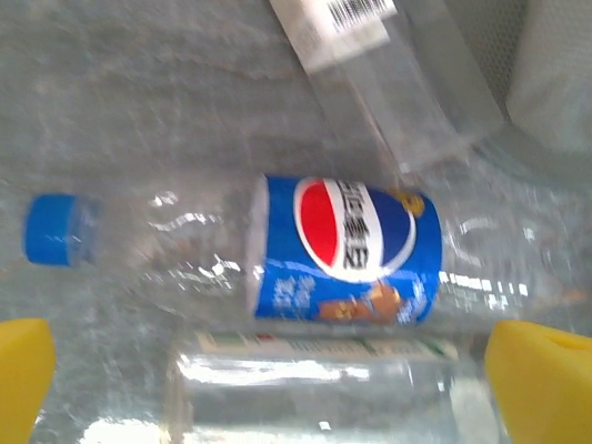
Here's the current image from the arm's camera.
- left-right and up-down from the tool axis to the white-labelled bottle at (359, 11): Right: 1.6 inches; up: 2.1 inches.
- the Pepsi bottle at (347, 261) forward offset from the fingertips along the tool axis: 3.0 inches.
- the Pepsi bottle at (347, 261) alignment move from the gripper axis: Right: 1.2 inches; down: 1.4 inches.
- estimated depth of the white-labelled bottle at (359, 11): 7.8 inches.
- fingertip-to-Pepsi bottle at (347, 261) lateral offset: Right: 1.2 inches.
